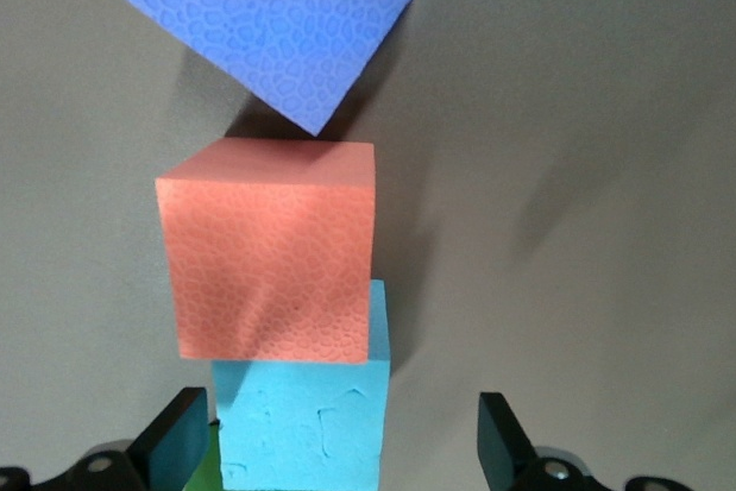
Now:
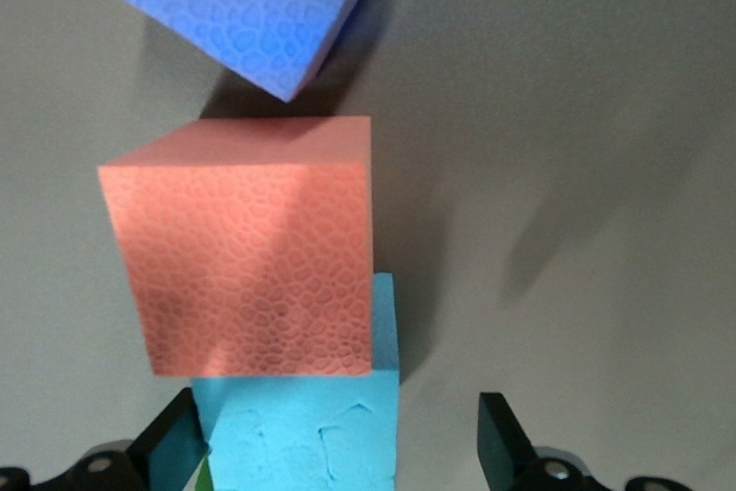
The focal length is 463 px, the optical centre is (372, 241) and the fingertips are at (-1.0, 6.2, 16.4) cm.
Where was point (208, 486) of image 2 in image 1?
[216, 460]
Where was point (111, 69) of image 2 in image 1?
[150, 89]
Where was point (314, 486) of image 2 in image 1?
[309, 462]
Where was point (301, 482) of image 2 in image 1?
[298, 457]
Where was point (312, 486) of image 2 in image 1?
[307, 462]
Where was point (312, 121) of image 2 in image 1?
[325, 146]
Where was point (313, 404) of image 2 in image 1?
[315, 387]
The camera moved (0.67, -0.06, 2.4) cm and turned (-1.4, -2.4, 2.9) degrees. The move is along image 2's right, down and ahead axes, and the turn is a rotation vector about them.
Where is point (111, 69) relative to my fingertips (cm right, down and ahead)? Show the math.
In image 1: (150, 89)
Lens distortion: small
Without the rotation = (150, 89) rotated by (1.4, 2.4, -2.9) degrees = (164, 90)
Parallax in x = 164 - 111 = 53 px
Pixels from centre = 164 - 372 = -208 px
Depth = (focal length × move right - pixels from centre × move ahead) / parallax = (463 × 0.67 - (-208) × 2.4) / 53 = (310.21 - (-499.2)) / 53 = 809.41 / 53 = 15.3 cm
Right of the camera = (x - centre x) × depth / focal length = (111 - 372) × 15.3 / 463 = -8.6 cm
Down from the camera = (y - centre y) × depth / focal length = (69 - 241) × 15.3 / 463 = -5.7 cm
Offset = (right, down, depth) - fingertips = (-8.6, -5.7, 15.3) - (-1.0, 6.2, 16.4) = (-7.6, -11.9, -1.1) cm
Between the fingers? no
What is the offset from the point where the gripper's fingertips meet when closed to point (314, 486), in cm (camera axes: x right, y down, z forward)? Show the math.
In image 1: (309, 462)
Lens distortion: small
Without the rotation = (309, 462) rotated by (1.4, 2.4, -2.9) degrees = (340, 450)
Parallax in y = 450 - 486 = -36 px
Pixels from centre = 450 - 241 = 209 px
Depth = (focal length × move down - pixels from centre × move ahead) / parallax = (463 × (-0.06) - 209 × 2.4) / (-36) = (-27.78 - 501.6) / (-36) = -529.38 / (-36) = 14.7 cm
Right of the camera = (x - centre x) × depth / focal length = (314 - 372) × 14.7 / 463 = -1.8 cm
Down from the camera = (y - centre y) × depth / focal length = (486 - 241) × 14.7 / 463 = 7.8 cm
Offset = (right, down, depth) - fingertips = (-1.8, 7.8, 14.7) - (-1.0, 6.2, 16.4) = (-0.8, 1.6, -1.7) cm
Between the fingers? maybe
